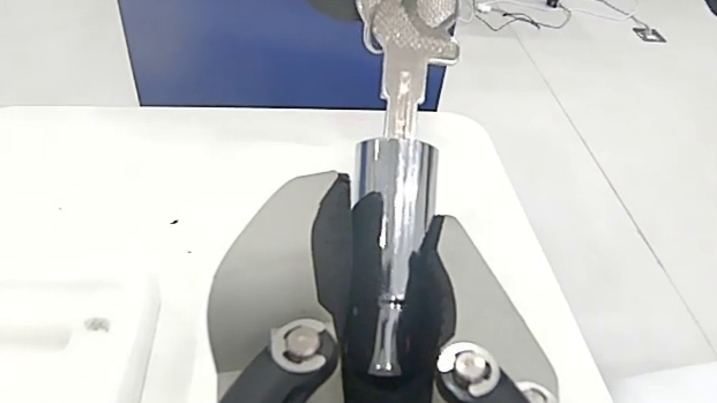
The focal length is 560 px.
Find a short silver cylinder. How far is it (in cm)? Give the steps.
Position in the image: (396, 168)
Edges: (397, 139), (397, 375)
Apparent size = 375 − 139 = 236 px
Physical size ≈ 5.0 cm
Depth = focal length × physical size / apparent size = 560 × 5.0 / 236 = 11.9 cm
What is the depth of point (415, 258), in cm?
11.6
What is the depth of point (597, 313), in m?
1.335
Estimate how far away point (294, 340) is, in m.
0.090
